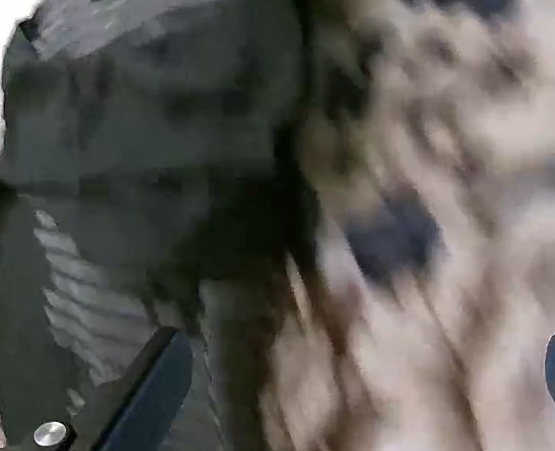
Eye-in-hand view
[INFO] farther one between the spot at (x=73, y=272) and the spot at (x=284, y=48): The spot at (x=73, y=272)
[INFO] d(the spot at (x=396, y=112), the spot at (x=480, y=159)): 4.8 cm
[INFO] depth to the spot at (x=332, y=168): 24.2 cm
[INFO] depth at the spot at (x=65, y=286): 41.9 cm
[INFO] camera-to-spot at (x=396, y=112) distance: 21.9 cm
